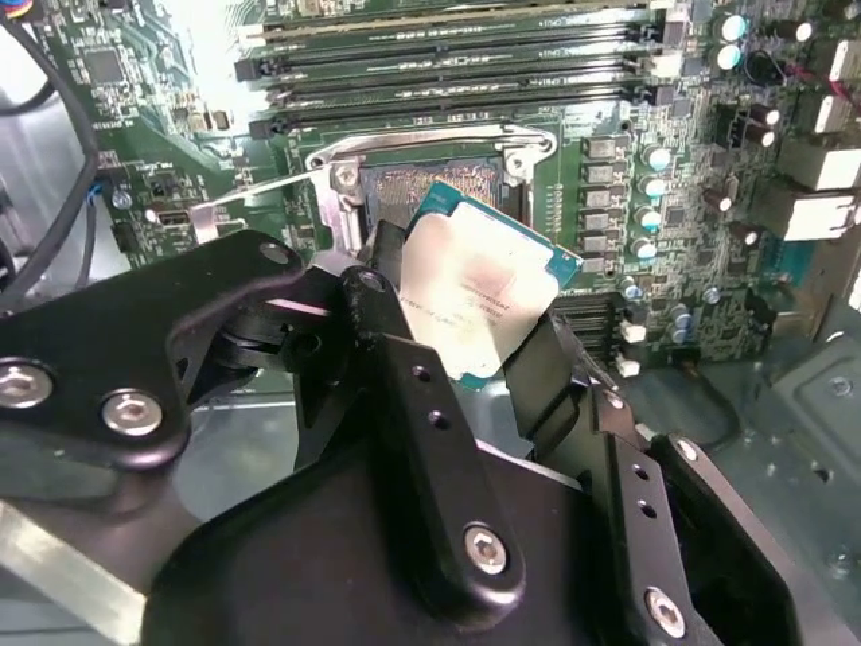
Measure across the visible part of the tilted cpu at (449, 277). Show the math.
Real span ~ 4.2 cm
Endpoints: (403, 251), (533, 327)
Span in the image = sqrt((533 - 403)**2 + (327 - 251)**2) = 151 px
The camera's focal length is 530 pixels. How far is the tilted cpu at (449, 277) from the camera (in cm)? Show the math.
Depth = focal length * real span / span in the image = 530 * 4.2 / 151 = 14.7 cm
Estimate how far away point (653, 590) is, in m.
0.070
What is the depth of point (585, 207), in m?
0.232
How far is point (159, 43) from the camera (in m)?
0.199
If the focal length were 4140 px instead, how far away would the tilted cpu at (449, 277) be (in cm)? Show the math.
Depth = focal length * real span / span in the image = 4140 * 4.2 / 151 = 115.2 cm
